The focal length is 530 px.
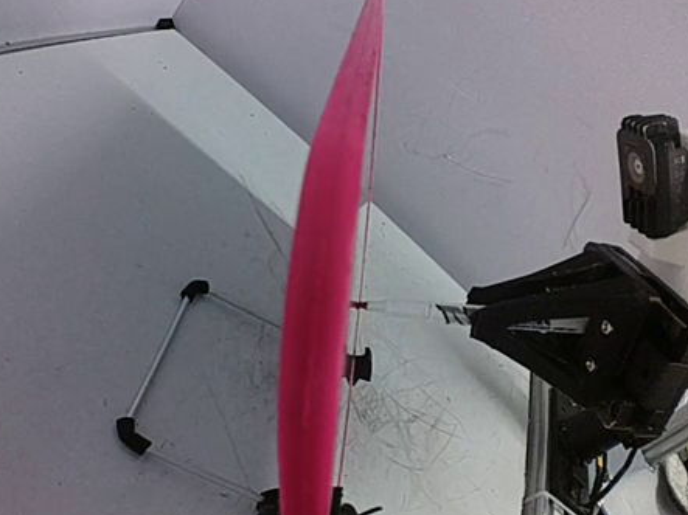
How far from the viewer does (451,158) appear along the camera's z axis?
0.692 m

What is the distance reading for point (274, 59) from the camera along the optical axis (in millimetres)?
712

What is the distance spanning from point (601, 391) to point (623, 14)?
53.6 cm

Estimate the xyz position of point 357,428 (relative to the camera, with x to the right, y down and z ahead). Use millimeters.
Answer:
(13, 142, 424)

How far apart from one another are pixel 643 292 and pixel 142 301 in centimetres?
32.2

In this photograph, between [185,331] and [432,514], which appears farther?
[432,514]

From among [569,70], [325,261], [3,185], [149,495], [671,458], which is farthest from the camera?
[671,458]

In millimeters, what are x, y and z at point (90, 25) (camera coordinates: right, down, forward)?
(-318, -296, 573)

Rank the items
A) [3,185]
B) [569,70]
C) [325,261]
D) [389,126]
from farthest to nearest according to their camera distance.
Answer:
[389,126], [569,70], [3,185], [325,261]

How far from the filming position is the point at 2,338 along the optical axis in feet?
0.895

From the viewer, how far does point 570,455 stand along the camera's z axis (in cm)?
58.1

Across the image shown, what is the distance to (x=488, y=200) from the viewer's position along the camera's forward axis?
2.290 ft

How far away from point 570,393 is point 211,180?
39.7 centimetres

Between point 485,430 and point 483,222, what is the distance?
29.2cm

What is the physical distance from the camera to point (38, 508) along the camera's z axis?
0.226 meters

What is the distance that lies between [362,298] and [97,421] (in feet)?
1.058

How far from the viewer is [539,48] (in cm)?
60.4

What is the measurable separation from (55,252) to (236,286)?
0.157m

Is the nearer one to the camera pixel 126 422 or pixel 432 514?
pixel 126 422

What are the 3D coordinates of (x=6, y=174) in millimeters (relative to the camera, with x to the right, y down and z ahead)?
(-260, -65, 349)

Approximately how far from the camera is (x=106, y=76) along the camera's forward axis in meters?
0.516

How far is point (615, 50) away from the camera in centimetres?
57.4

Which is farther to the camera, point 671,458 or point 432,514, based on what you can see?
point 671,458
